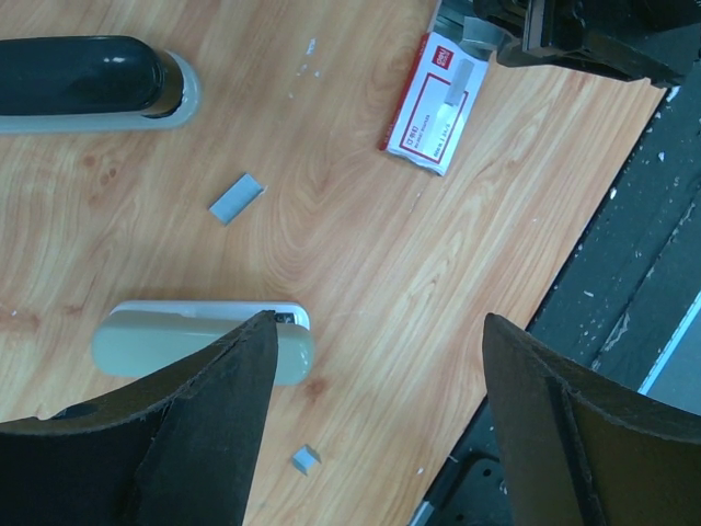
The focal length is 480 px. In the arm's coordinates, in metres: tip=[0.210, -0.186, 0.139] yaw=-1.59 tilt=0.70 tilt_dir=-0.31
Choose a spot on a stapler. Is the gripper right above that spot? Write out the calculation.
Stapler: pixel (64, 79)
Going straight down, the gripper lands at: (323, 246)
Offset right in the picture ≈ -0.104 m
Offset up in the picture ≈ 0.077 m
Picture right, in the arm's axes = (cos(yaw), sin(yaw)) = (cos(-1.59), sin(-1.59)) = (-0.019, -1.000)
Picture up, in the arm's axes = (-sin(yaw), cos(yaw)) = (1.000, -0.019)
Move = offset right × picture right + offset up × picture up = -0.104 × (-0.019, -1.000) + 0.077 × (1.000, -0.019) = (0.079, 0.103) m
New position = tip + move = (0.210, -0.186) + (0.079, 0.103) = (0.289, -0.083) m
Length of the move = √(0.079² + 0.103²) = 0.130 m
Lined up (within 0.02 m)? 0.130 ≥ 0.02, so no
